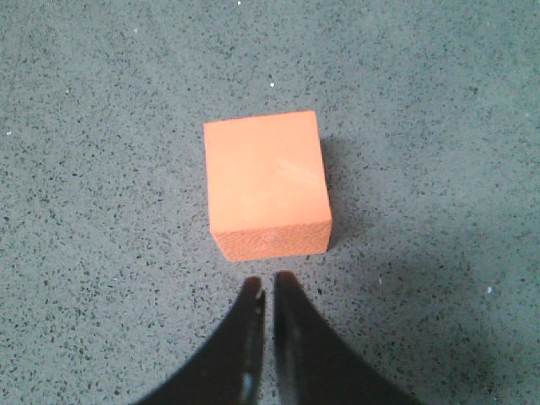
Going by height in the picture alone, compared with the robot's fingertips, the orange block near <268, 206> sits higher.
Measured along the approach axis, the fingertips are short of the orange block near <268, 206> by 8.7 cm.
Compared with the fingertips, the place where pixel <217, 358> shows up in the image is lower.
